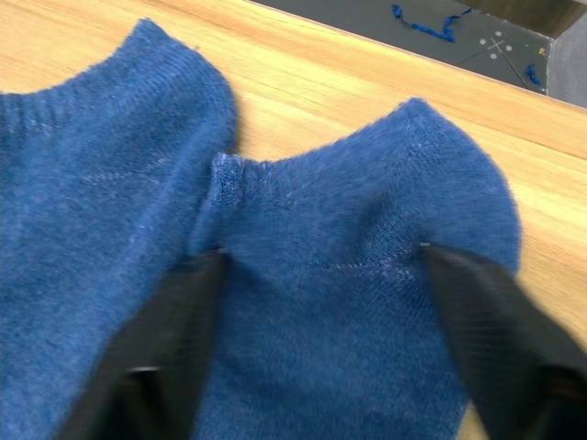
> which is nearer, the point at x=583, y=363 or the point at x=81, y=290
The point at x=583, y=363 sits closer.
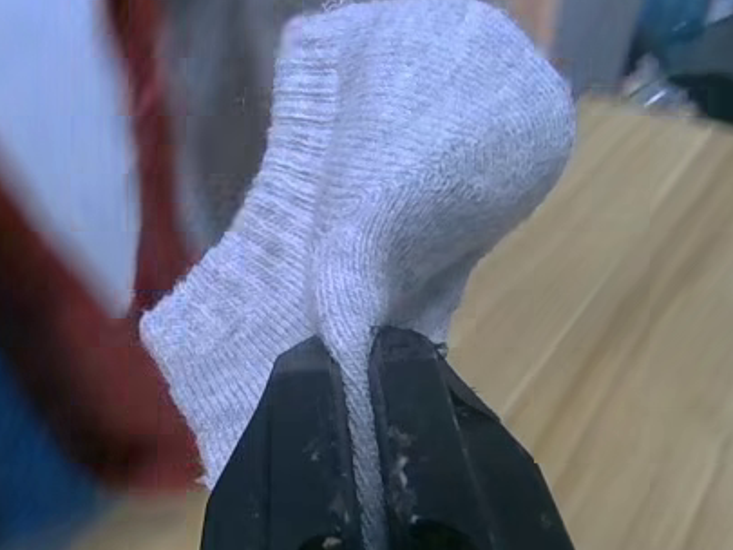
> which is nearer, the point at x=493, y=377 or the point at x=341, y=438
The point at x=341, y=438 sits closer.
